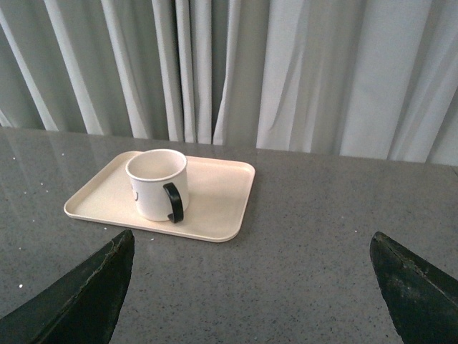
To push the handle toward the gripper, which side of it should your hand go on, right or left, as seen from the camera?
left
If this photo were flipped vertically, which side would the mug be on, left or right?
left
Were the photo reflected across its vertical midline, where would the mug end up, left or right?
right
